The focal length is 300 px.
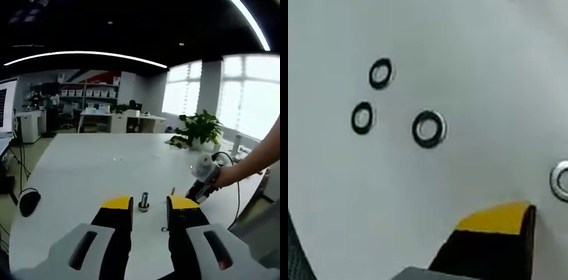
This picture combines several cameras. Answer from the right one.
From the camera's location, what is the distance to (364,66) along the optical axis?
18.9 centimetres

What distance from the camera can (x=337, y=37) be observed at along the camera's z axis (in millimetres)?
209

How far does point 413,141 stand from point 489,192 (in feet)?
0.157

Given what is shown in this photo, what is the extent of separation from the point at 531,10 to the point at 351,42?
0.125 metres

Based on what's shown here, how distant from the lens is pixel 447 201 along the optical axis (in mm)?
146

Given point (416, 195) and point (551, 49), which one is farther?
point (416, 195)

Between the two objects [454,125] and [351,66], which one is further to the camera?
[351,66]

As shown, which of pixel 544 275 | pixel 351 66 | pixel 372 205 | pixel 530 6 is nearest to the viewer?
pixel 544 275

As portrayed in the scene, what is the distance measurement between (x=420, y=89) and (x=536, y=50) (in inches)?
2.58

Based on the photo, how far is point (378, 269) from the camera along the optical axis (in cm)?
16.2

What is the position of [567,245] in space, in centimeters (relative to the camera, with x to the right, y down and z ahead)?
(5.5, 4.9, 11.7)

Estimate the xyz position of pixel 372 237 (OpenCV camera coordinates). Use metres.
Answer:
(-0.037, 0.055, 0.165)

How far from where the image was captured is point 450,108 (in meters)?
0.153

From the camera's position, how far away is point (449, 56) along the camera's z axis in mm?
160

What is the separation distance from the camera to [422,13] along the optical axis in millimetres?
175

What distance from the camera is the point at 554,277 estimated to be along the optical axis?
0.386 feet

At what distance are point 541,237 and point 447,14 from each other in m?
0.130

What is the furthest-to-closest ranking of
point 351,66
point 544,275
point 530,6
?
point 351,66
point 530,6
point 544,275

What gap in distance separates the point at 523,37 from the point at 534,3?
0.87 inches

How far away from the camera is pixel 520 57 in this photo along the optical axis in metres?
0.140

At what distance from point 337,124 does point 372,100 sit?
3.2 cm

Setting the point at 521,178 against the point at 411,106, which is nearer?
the point at 521,178

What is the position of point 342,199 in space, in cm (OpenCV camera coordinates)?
(-5.6, 3.7, 17.9)
